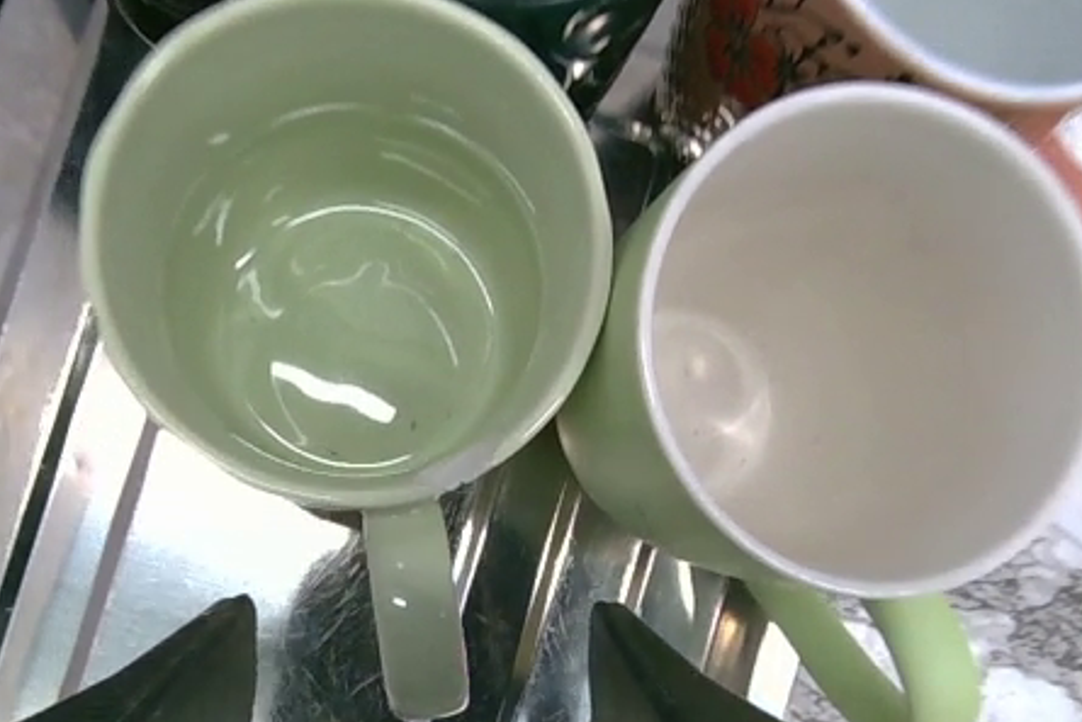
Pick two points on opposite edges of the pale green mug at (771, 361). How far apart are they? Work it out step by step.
Actual size: about 7.9 cm
Opposite edges: (612, 295), (1065, 485)
Apparent size = sqrt((1065 - 612)^2 + (485 - 295)^2) = 491 px
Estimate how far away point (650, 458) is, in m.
0.152
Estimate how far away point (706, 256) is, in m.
0.208
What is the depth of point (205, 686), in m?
0.119
